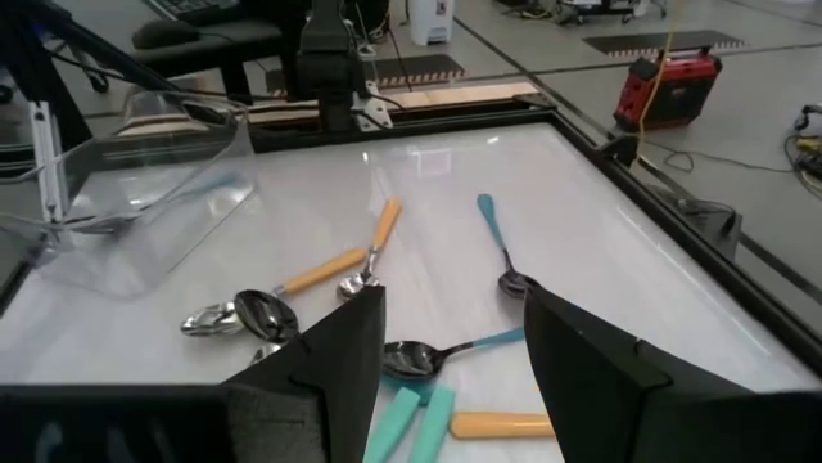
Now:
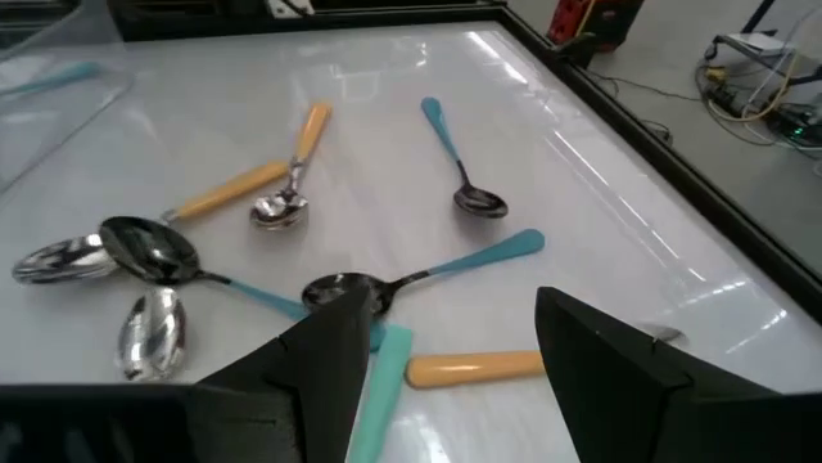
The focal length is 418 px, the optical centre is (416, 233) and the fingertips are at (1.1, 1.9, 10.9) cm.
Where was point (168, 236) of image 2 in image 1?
[280, 306]
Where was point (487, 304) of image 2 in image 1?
[520, 373]
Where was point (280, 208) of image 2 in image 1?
[359, 287]
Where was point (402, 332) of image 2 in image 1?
[447, 391]
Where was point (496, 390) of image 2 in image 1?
[523, 446]
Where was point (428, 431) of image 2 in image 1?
out of view
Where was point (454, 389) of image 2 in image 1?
[488, 442]
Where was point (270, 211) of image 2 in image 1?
[351, 289]
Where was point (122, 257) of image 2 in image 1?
[248, 321]
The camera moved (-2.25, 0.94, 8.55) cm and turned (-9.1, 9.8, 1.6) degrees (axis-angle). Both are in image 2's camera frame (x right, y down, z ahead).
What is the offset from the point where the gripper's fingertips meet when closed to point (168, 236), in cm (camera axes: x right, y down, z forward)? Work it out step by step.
Same point in image 1: (280, 306)
Lens distortion: small
Without the rotation = (280, 306) rotated by (9.1, -9.8, -1.6) degrees = (200, 247)
Parallax in x = 200 - 168 = 32 px
Pixels from centre = 200 - 416 = -216 px
Depth = (focal length * move right - pixels from centre * move ahead) / parallax = (418 * (-2.25) - (-216) * 8.55) / 32 = (-940.5 - (-1846.8)) / 32 = 906.3 / 32 = 28.3 cm
Right of the camera ≈ -16.9 cm
Down from the camera ≈ 0.1 cm
From the fingertips = (right, down, depth) - fingertips = (-16.9, 0.1, 28.3) - (1.1, 1.9, 10.9) = (-18.0, -1.8, 17.4) cm
Between the fingers? no
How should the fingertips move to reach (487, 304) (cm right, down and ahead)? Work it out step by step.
Same point in image 1: (520, 373)
Lens distortion: small
Without the rotation = (520, 373) rotated by (9.1, -9.8, -1.6) degrees = (447, 298)
Parallax in x = 447 - 487 = -40 px
Pixels from centre = 447 - 416 = 31 px
Depth = (focal length * move right - pixels from centre * move ahead) / parallax = (418 * (-2.25) - 31 * 8.55) / (-40) = (-940.5 - 265.05) / (-40) = -1205.55 / (-40) = 30.1 cm
Right of the camera = (x - centre x) * depth / focal length = (487 - 416) * 30.1 / 418 = 5.1 cm
Down from the camera = (y - centre y) * depth / focal length = (304 - 233) * 30.1 / 418 = 5.1 cm
From the fingertips = (right, down, depth) - fingertips = (5.1, 5.1, 30.1) - (1.1, 1.9, 10.9) = (4.0, 3.2, 19.2) cm
Between the fingers? no
